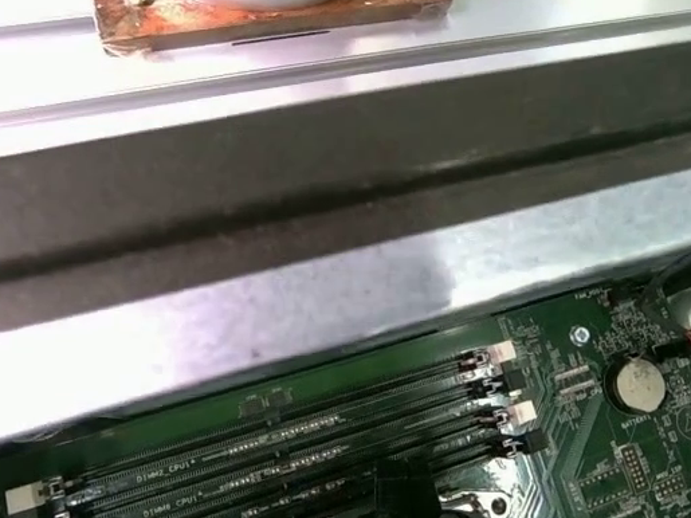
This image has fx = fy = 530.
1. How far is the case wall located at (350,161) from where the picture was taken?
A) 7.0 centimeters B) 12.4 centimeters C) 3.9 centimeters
C)
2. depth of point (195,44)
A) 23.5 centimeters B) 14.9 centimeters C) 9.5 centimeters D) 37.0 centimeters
A)
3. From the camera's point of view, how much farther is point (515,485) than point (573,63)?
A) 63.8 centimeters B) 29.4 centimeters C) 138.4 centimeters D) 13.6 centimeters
D)
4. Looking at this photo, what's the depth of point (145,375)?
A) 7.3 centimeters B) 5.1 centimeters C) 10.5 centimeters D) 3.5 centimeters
D)
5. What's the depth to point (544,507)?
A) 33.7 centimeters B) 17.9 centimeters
B)
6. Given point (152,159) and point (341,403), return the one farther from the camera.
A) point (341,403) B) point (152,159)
A)
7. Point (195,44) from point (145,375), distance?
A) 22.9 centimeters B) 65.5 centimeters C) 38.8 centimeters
A)
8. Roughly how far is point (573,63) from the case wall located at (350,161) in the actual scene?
2.2 centimeters.
